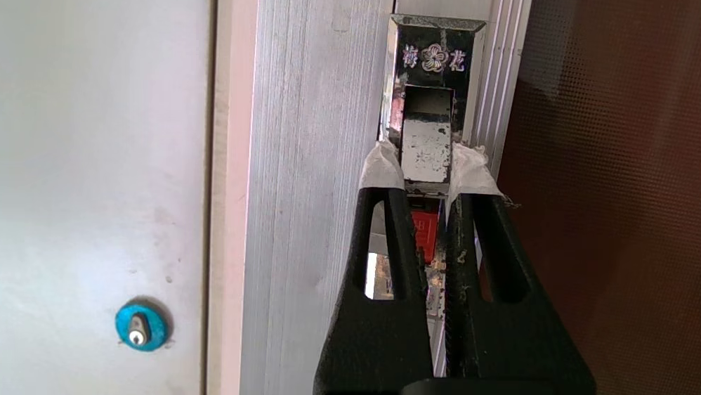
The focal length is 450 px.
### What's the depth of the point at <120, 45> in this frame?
13.7 inches

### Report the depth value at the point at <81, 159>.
14.9 inches

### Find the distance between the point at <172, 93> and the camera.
14.0 inches

